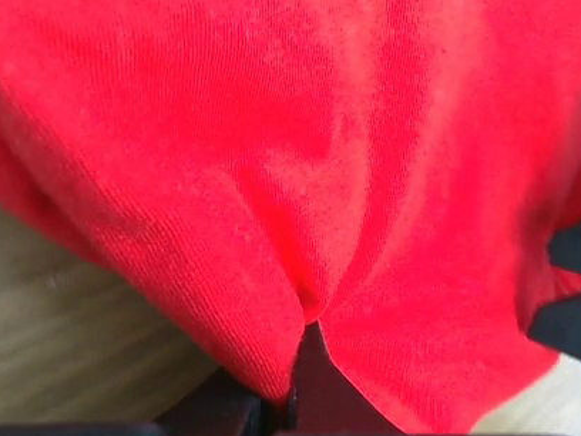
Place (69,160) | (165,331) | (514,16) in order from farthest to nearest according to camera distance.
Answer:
(514,16) > (165,331) > (69,160)

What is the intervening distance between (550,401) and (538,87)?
0.594 ft

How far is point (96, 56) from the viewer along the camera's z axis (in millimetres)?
107

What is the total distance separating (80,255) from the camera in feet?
0.375

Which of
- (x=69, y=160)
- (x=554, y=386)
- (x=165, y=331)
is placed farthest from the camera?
(x=554, y=386)

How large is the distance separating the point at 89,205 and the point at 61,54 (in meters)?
0.029

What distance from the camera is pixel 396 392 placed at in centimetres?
16.9

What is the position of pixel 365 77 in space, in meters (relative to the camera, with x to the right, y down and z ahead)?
(0.020, -0.037, 0.150)

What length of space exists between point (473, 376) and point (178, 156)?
0.136 m

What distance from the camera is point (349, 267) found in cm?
14.9

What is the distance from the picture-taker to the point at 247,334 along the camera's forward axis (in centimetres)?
10.3

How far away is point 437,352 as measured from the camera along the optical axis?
183 mm

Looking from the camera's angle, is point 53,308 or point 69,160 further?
point 53,308

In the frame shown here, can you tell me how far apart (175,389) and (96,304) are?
3.2 cm

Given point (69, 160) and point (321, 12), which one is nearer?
point (69, 160)

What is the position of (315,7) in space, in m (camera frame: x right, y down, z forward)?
(0.006, -0.050, 0.136)

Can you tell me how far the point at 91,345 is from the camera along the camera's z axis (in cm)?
12.1

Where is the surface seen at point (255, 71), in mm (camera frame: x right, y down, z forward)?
(-8, -32, 127)

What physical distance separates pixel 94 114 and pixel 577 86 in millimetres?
197

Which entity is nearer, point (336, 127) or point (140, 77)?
point (140, 77)

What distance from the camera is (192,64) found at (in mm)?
119

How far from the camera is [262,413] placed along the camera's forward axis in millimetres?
81
